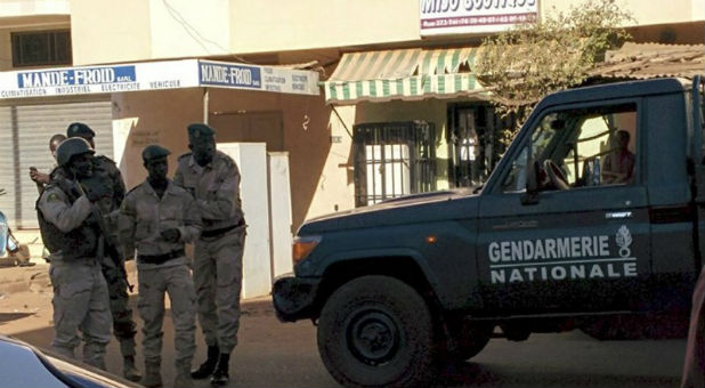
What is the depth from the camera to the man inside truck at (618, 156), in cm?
769.1
